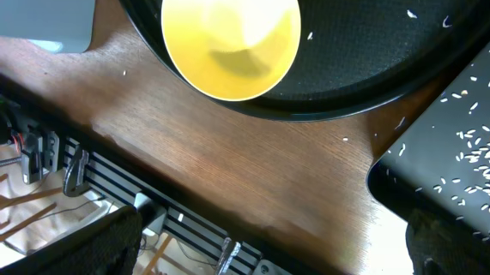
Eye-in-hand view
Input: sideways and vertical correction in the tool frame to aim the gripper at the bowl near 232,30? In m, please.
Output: 0.038 m left; 0.039 m up
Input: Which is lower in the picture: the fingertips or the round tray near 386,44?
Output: the fingertips
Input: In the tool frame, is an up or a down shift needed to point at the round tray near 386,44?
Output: up
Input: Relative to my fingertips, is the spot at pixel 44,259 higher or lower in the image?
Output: lower
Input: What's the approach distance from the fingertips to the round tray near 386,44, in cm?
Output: 16.8 cm
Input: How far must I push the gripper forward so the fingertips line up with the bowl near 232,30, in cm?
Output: 20.3 cm
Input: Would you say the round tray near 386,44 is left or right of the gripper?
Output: right
